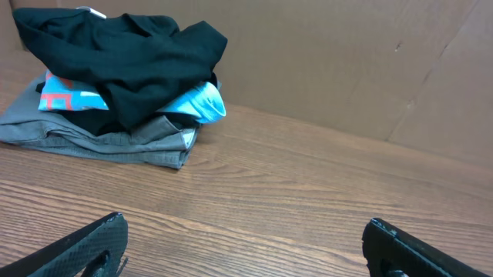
Query: Hey, is the cloth seen at (129,54) within 20 cm of your fingertips right now? Yes or no?
Result: no
Query: I need the approach-axis distance from the fingertips to the garment seen at (67,95). Use cm. Answer in a sentence.
Result: Looking down the gripper's axis, the fingertips are behind the garment seen at (67,95) by 24.6 cm.
Query: Does the garment seen at (67,95) lie left or right of the jaws? Answer in a sentence.
Result: To line up with the garment seen at (67,95), the gripper must shift left.
